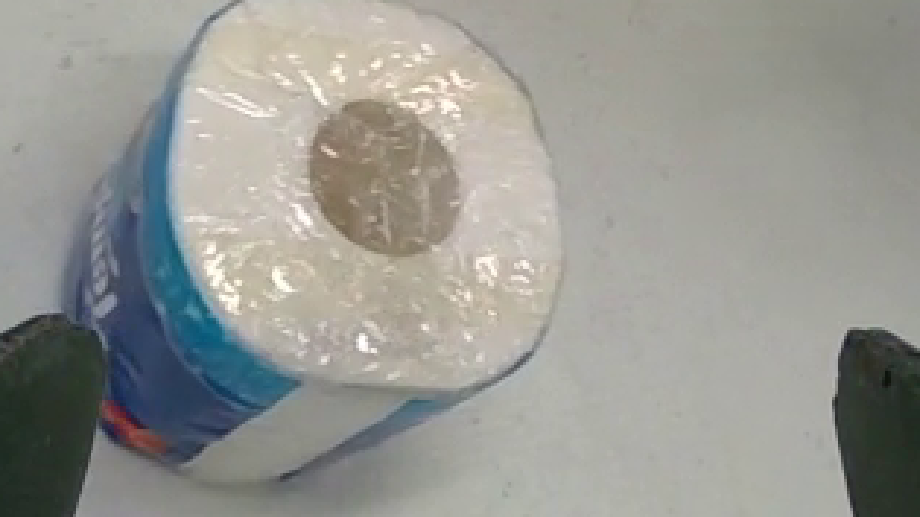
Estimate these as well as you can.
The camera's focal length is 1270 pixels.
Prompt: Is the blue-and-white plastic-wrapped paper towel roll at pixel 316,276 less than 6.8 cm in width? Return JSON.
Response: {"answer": false}

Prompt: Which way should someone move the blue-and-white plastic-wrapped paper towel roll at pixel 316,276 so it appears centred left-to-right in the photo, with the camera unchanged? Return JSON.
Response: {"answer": "right"}

